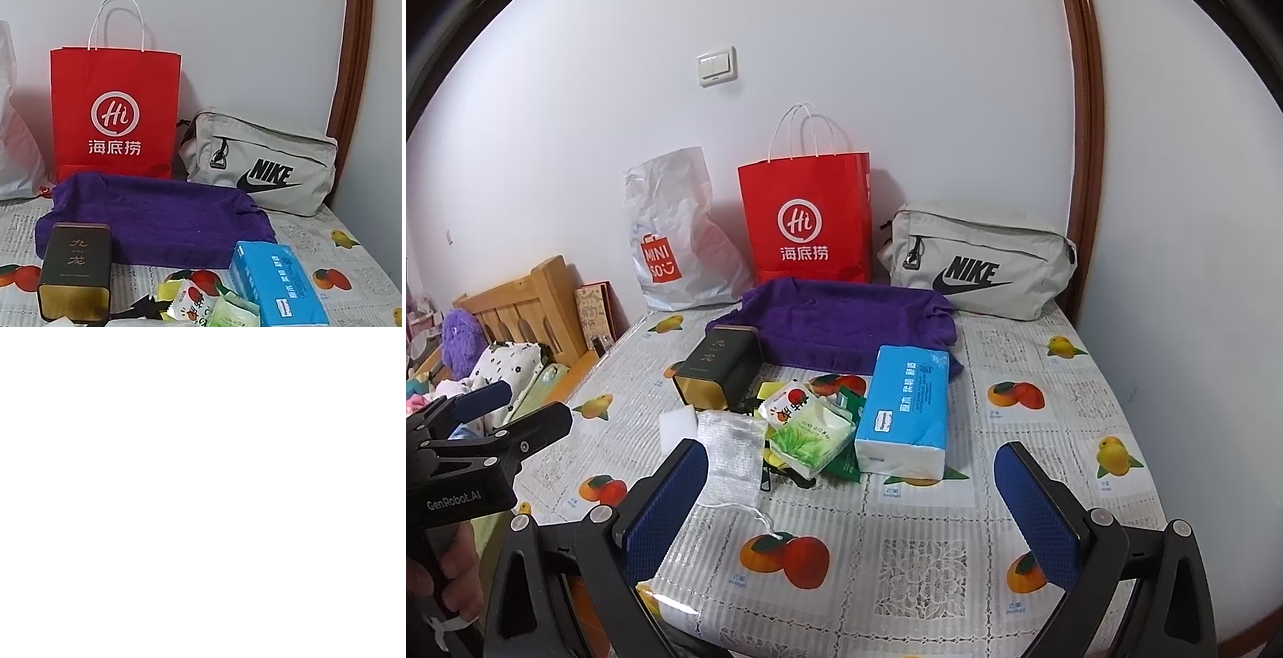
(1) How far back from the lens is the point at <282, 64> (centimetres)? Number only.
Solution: 80.3
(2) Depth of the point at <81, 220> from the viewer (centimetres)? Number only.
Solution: 51.3
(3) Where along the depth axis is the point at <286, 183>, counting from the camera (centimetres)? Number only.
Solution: 68.2
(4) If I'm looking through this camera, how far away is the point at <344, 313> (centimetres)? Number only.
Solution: 44.2
